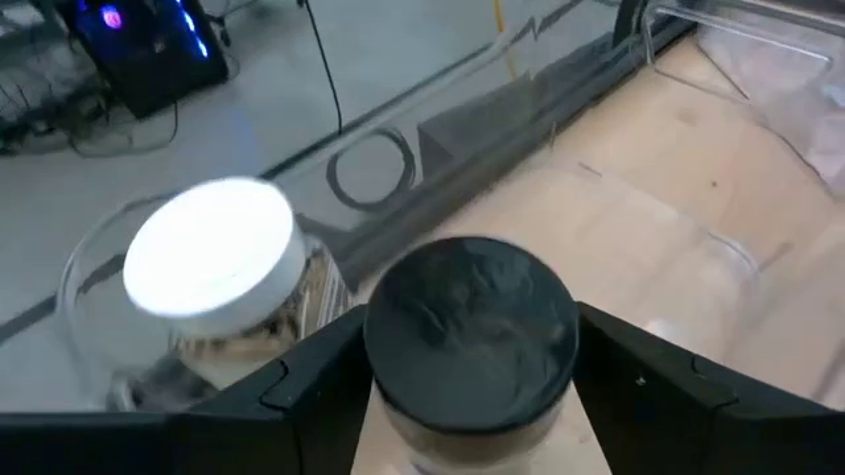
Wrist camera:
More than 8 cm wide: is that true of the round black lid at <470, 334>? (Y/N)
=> N.
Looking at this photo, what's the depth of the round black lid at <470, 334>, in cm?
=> 8.1
